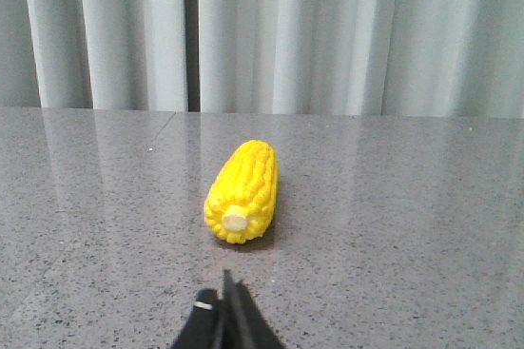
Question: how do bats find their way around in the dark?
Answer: most of them use echolocation, making sounds and listening for the echoes.

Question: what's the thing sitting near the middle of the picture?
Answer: it's a yellow ear of corn, probably a toy one.

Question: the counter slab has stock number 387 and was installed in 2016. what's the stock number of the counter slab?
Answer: it's 387

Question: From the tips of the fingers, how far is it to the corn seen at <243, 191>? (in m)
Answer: 0.213

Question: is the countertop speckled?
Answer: yes, it's speckled

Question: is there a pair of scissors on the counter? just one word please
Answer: no

